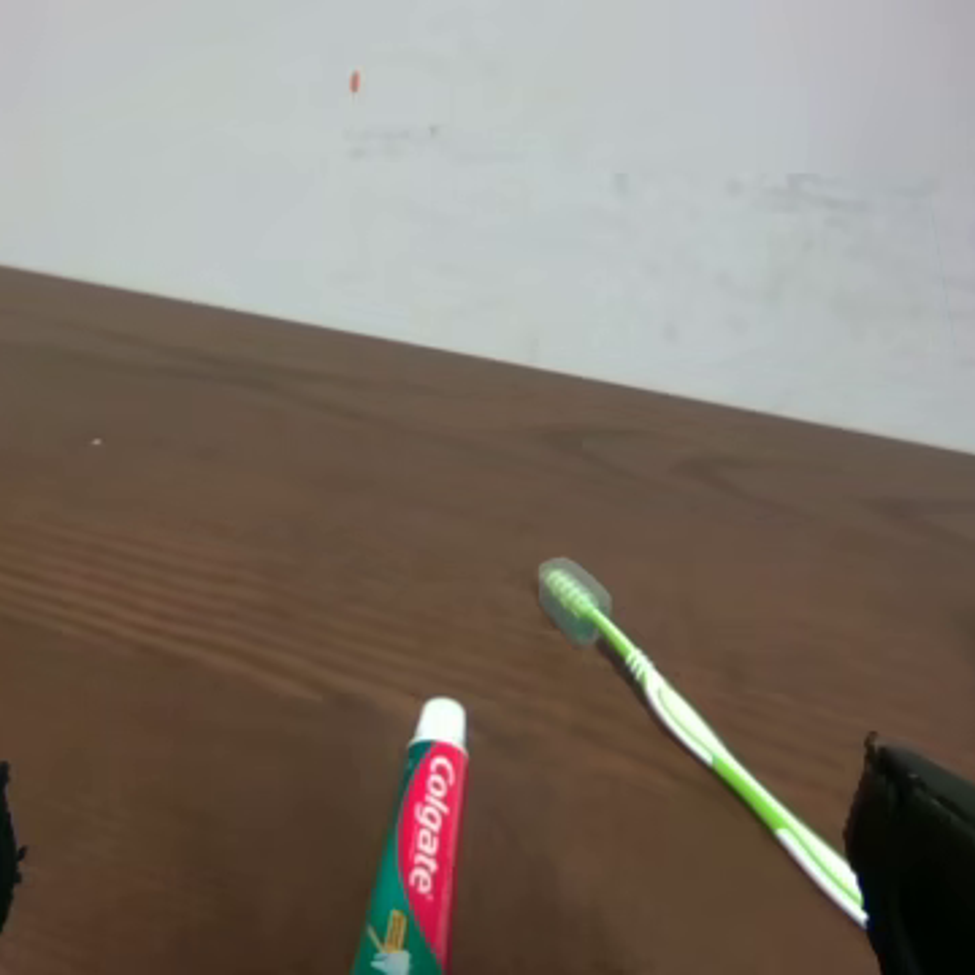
Estimate the straight-line distance from the gripper tips to the red-and-green toothpaste tube.
1. 27 cm
2. 17 cm
2.

Estimate the straight-line distance from the gripper tips to the green toothbrush.
1. 16 cm
2. 28 cm
3. 9 cm
2.

